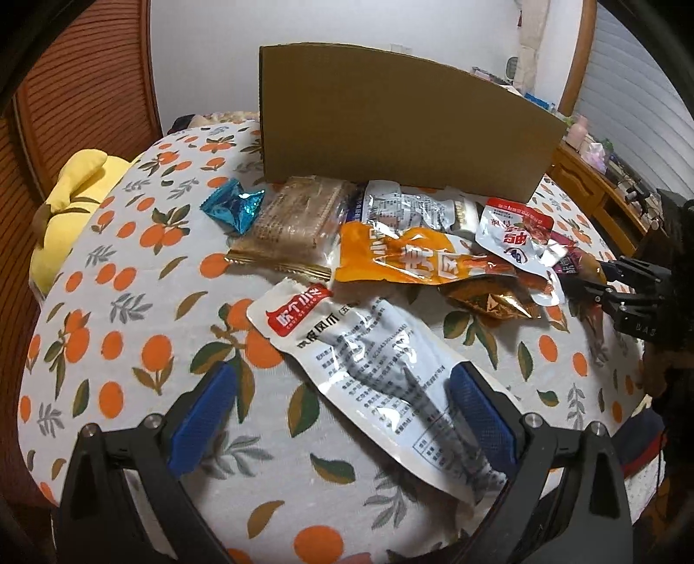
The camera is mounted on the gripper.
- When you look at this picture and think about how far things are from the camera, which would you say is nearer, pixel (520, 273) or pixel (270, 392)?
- Of the two, pixel (520, 273) and pixel (270, 392), the one nearest the camera is pixel (270, 392).
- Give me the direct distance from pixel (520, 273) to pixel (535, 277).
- In the real scene, pixel (520, 273) and pixel (535, 277) are separated by 1.4 centimetres, point to point.
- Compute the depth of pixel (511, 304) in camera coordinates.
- Pixel (511, 304) sits 14.2 centimetres from the camera.
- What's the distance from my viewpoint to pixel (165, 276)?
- Looking through the camera, pixel (165, 276) is about 14.7 centimetres away.
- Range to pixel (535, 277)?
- From the look of it, pixel (535, 277) is 15.1 centimetres from the camera.
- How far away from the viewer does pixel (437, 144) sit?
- From the viewpoint of this photo, pixel (437, 144) is 20.1 centimetres away.
